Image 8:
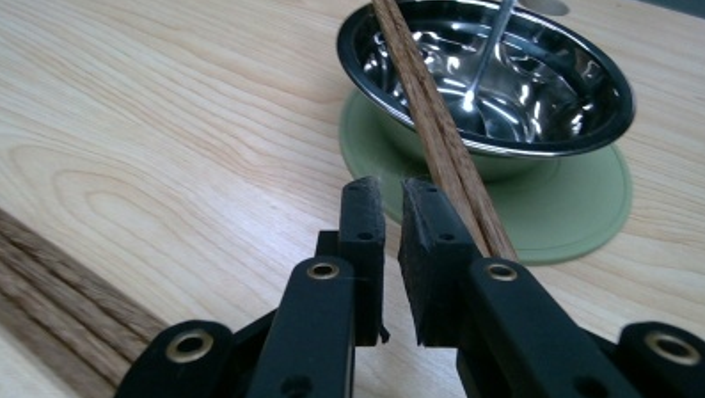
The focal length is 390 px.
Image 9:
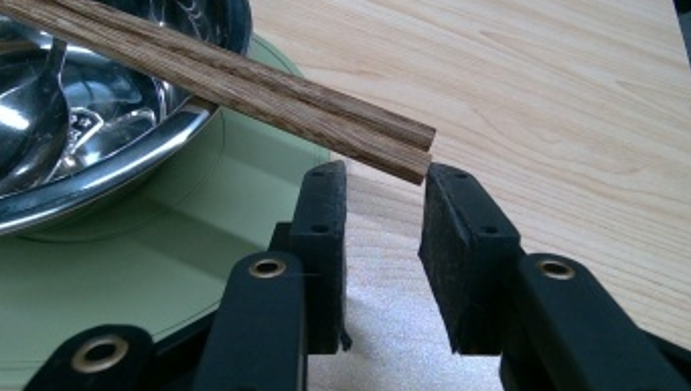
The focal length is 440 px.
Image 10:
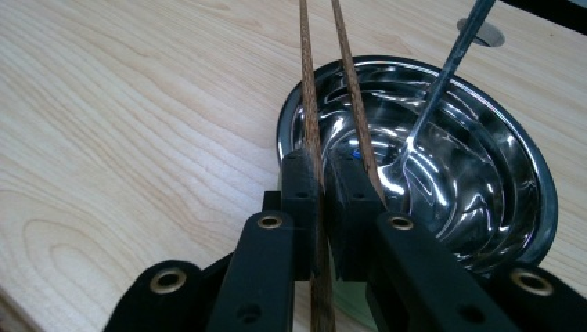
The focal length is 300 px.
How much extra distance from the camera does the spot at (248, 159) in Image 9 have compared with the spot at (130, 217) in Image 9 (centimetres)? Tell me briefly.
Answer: Something like 2.1 cm.
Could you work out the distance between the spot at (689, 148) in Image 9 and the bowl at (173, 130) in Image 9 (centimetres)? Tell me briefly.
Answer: Estimated: 23.3 cm.
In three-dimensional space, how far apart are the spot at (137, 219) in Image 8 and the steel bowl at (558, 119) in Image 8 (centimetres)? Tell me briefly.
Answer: approx 21.0 cm
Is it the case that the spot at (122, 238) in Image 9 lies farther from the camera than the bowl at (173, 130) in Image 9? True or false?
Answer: true
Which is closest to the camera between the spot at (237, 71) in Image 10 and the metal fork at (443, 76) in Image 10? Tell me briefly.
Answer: Closer: the metal fork at (443, 76) in Image 10
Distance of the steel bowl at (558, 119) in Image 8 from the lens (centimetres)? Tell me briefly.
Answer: Roughly 20.0 cm from the viewpoint.
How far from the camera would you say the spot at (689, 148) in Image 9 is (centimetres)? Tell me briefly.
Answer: 20.9 cm, roughly.
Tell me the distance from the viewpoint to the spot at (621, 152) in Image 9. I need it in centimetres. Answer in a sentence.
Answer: I'd estimate 19.9 cm.
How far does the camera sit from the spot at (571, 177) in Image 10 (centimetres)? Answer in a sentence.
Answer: It's roughly 21.8 cm from the lens.
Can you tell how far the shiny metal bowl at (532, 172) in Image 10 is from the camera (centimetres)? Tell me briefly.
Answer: Around 15.1 cm.
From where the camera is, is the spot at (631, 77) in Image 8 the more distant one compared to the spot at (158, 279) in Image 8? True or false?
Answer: true
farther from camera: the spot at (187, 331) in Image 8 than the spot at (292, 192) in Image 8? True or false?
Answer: false
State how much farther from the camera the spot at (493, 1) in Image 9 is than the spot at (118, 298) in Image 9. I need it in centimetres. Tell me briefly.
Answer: Close to 13.0 cm.
